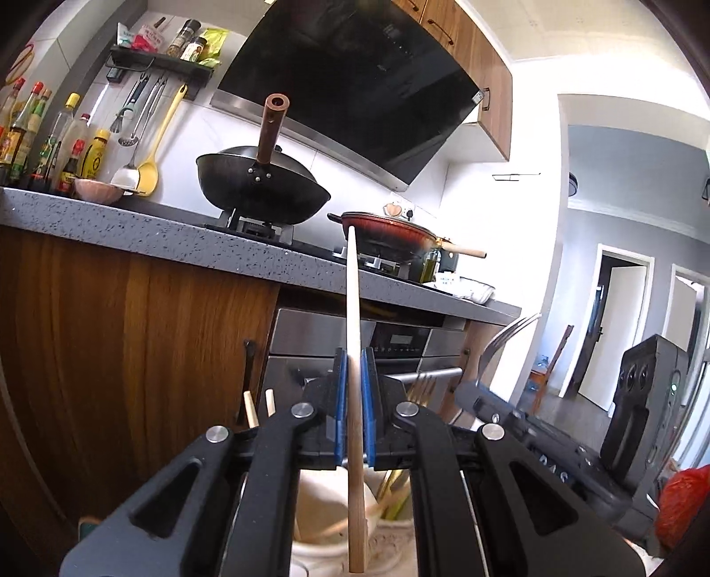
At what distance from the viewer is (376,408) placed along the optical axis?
3.06 inches

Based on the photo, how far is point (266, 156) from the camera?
0.418 m

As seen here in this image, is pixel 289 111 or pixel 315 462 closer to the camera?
pixel 315 462

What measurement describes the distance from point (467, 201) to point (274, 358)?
1280mm

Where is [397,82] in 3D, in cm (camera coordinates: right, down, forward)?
(17.0, -76.8, 77.8)

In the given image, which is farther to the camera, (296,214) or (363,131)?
(363,131)

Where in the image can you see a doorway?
(621, 329)

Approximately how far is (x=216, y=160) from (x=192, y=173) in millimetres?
335

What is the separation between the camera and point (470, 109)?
3.008 ft

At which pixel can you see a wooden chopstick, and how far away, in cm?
(353, 302), 15.1 cm

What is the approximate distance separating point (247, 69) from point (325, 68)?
257mm

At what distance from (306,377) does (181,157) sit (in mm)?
762

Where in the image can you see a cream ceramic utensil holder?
[324,546]

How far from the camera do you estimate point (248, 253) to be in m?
0.317

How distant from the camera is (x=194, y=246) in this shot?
274 mm

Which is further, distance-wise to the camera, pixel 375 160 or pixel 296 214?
pixel 375 160

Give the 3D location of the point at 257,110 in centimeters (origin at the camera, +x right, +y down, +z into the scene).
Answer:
(-30.9, -59.6, 71.8)

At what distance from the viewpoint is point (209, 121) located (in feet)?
2.225

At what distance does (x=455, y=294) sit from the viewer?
91.2 centimetres

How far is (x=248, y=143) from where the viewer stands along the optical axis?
2.570ft
